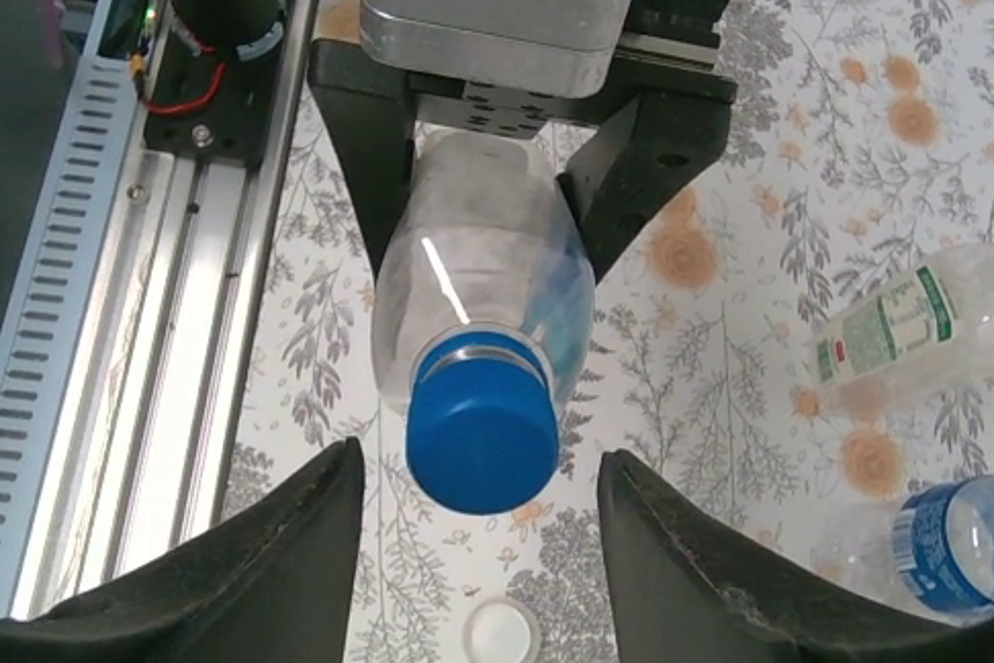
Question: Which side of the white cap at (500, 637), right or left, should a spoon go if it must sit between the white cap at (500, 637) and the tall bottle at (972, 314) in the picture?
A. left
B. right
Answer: B

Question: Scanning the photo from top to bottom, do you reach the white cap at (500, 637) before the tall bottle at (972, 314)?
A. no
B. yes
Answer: A

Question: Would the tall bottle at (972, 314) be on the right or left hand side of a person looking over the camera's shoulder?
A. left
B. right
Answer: B

